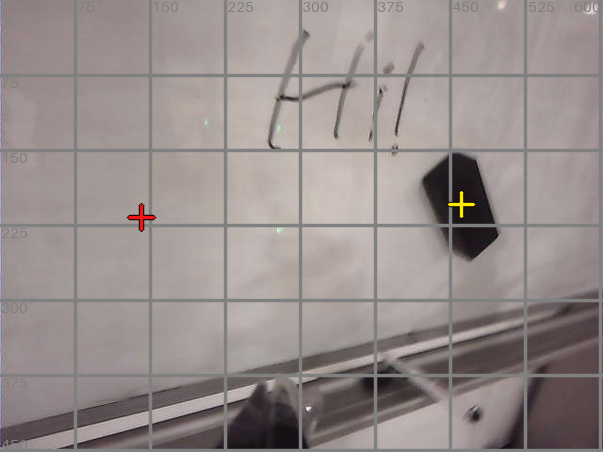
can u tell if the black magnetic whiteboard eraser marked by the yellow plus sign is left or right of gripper Right!
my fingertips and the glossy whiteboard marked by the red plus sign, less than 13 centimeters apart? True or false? False.
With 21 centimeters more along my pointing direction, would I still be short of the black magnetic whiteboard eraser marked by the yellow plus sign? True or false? True.
